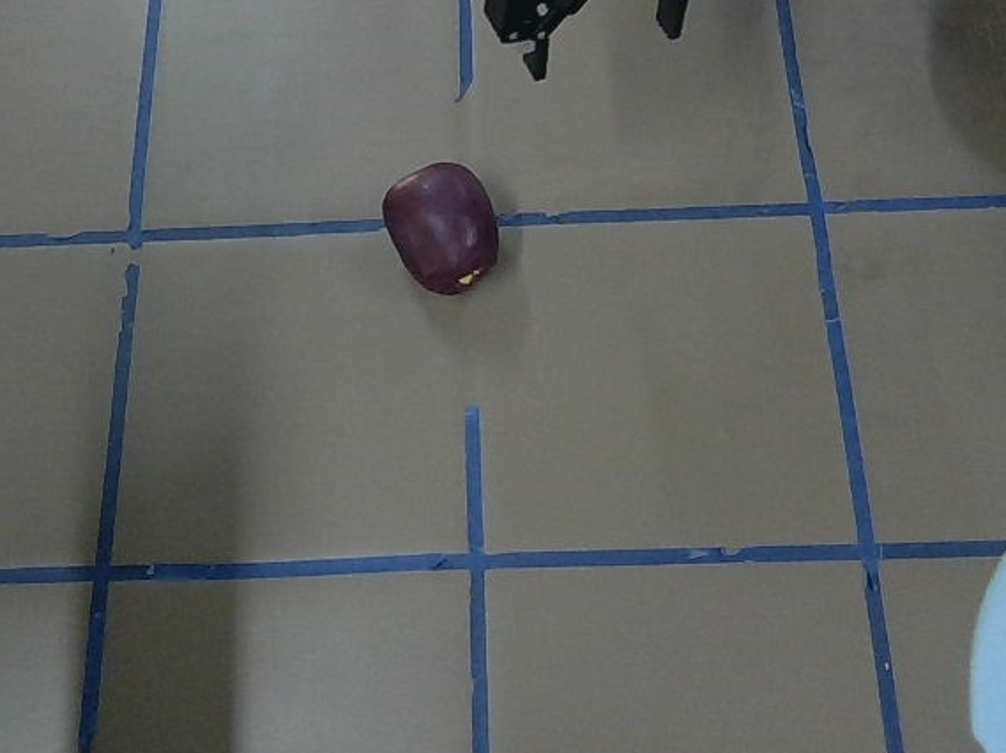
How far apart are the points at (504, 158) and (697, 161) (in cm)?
14.0
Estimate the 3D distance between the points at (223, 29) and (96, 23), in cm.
10.5
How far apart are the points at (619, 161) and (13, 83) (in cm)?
46.7
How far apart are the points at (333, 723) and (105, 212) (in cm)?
39.4
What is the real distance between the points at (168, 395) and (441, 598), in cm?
23.0
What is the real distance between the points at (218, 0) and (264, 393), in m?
0.33
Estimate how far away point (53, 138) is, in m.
0.94
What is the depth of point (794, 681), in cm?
74.5
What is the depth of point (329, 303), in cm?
86.3
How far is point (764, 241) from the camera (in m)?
0.87
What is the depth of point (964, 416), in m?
0.81
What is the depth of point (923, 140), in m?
0.89
